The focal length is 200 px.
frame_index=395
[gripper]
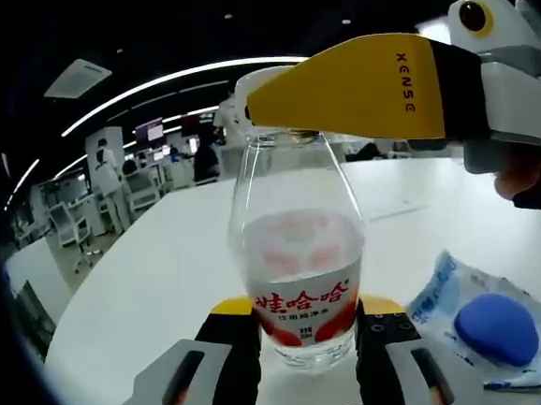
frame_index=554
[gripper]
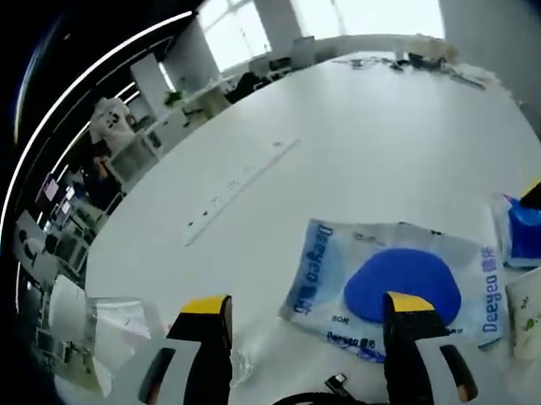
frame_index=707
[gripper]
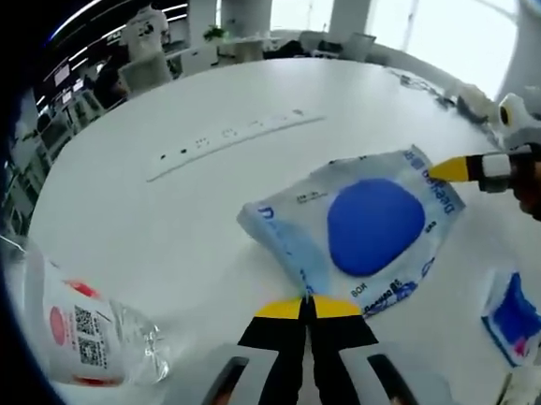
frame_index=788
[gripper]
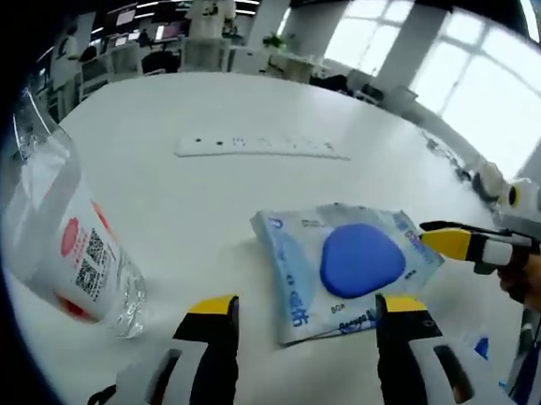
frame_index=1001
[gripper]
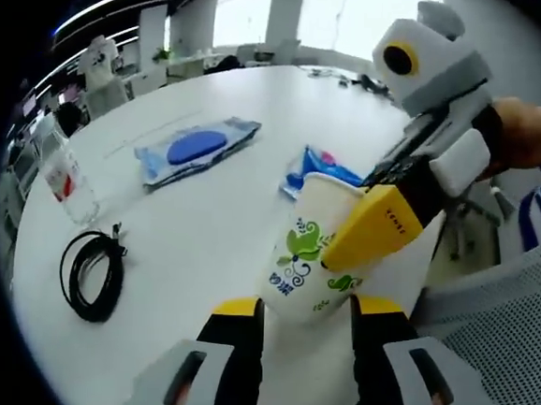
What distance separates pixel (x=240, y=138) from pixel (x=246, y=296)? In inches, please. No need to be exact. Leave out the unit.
10

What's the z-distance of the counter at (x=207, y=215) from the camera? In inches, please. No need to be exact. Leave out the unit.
9

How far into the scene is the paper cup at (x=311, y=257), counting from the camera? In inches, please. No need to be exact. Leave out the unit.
4

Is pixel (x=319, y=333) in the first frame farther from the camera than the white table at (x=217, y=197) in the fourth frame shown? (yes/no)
No

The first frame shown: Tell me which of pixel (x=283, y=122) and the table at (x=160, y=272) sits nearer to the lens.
pixel (x=283, y=122)

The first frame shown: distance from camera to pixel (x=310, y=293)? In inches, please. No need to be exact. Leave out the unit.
3

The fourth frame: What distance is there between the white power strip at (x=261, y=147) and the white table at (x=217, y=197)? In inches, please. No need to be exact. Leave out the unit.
5

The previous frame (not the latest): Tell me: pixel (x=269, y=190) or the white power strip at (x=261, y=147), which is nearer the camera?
pixel (x=269, y=190)

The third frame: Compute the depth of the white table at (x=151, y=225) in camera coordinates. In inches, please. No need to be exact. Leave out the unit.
7

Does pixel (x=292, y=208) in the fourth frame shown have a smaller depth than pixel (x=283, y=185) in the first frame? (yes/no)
No

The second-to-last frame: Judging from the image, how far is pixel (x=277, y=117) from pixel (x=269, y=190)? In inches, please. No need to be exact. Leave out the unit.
9

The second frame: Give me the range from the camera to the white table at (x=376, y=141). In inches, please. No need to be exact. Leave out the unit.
12

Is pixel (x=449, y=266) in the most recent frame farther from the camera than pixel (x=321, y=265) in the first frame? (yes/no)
Yes

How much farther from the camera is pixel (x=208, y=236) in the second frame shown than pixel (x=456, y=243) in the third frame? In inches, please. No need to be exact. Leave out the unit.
6

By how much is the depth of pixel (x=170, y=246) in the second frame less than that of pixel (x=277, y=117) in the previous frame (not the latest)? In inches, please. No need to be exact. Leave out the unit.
3

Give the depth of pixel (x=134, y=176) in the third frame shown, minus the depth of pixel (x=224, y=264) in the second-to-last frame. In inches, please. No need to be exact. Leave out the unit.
3

